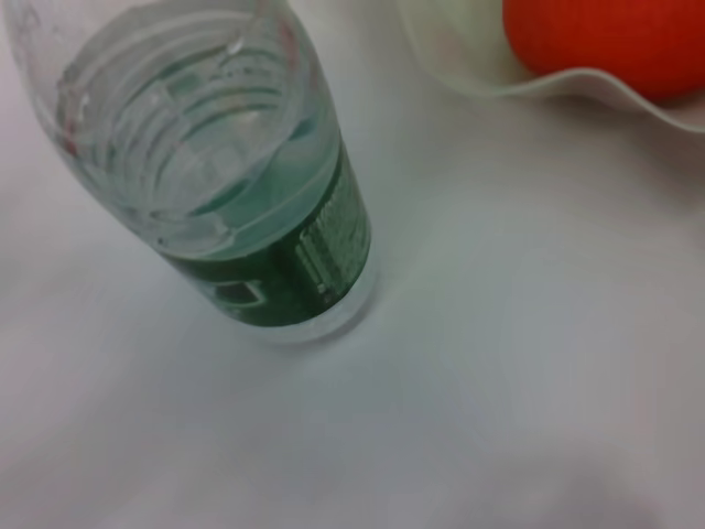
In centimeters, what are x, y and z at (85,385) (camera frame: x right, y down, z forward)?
(-9.7, 4.2, 23.9)

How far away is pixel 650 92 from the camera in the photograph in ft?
0.699

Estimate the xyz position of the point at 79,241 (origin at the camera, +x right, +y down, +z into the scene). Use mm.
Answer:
(-110, -10, 264)

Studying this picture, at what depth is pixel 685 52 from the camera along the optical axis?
199 mm

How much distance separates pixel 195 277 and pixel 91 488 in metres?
0.100

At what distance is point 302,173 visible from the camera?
0.149 metres

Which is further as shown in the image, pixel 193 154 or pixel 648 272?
pixel 648 272

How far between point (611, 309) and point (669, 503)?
60 mm

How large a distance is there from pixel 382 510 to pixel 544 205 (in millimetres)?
117

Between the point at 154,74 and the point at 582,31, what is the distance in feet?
0.454

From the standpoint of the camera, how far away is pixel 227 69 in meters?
0.123

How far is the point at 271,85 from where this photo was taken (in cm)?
13.1

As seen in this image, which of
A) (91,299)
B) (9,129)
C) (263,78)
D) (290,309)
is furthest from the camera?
(9,129)

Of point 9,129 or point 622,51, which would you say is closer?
point 622,51

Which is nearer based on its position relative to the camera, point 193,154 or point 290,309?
point 193,154

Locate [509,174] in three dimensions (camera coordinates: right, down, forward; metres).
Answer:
(0.055, -0.034, 0.245)

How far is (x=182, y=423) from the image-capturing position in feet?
0.745

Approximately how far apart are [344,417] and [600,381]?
0.269 feet

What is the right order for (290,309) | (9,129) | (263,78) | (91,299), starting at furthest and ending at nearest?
(9,129) → (91,299) → (290,309) → (263,78)

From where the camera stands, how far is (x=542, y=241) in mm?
232

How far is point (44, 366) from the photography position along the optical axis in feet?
0.802

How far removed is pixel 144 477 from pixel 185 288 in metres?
0.067

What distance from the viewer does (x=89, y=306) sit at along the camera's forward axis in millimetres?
252
